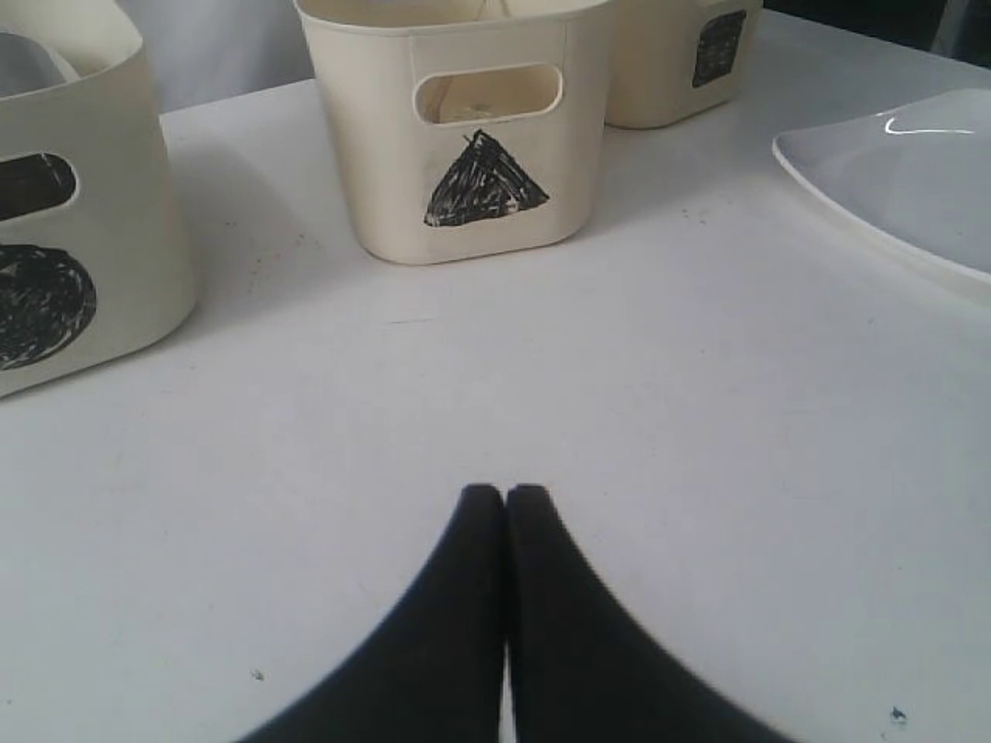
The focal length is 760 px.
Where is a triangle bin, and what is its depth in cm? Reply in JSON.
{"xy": [463, 200], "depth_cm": 44.1}
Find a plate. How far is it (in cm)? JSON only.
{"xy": [915, 177], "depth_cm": 53.6}
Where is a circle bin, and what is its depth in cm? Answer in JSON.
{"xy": [92, 171], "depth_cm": 33.8}
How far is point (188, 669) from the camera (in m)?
0.259
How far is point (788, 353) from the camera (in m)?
0.391
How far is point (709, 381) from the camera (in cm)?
37.5
